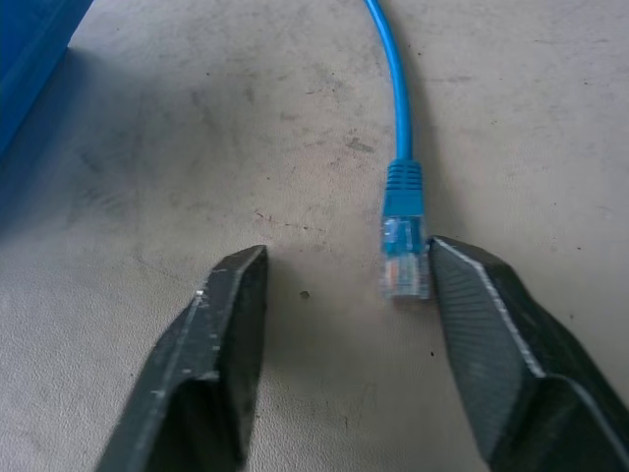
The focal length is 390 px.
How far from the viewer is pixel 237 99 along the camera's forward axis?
133 millimetres

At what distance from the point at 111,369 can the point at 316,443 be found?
0.050 meters

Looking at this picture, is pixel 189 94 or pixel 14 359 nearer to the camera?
pixel 14 359

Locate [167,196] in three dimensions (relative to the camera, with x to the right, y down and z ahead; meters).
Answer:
(-0.043, -0.012, 0.114)

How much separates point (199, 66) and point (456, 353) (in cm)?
12.9

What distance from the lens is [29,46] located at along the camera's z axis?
0.333 ft

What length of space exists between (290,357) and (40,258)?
0.241 feet

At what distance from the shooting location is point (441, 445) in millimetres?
80

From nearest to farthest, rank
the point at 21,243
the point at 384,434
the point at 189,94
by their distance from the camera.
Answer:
the point at 384,434, the point at 21,243, the point at 189,94

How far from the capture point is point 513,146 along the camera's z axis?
0.393ft

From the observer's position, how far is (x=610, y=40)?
0.471ft

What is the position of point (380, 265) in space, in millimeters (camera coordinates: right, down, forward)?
(17, 7, 102)

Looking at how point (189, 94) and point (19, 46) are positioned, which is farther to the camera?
point (189, 94)

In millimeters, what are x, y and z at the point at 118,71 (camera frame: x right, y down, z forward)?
(-72, -61, 142)

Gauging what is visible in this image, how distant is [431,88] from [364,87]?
23 millimetres

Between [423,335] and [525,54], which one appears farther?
[525,54]

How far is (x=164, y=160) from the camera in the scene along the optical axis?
12.0cm

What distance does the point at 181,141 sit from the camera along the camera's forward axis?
124 mm

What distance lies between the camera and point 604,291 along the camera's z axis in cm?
9.6

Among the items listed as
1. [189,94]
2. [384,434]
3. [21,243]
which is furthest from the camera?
[189,94]

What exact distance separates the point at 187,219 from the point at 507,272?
8.2cm

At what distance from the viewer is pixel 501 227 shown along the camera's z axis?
10.5 centimetres

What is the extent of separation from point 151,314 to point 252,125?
0.067 m
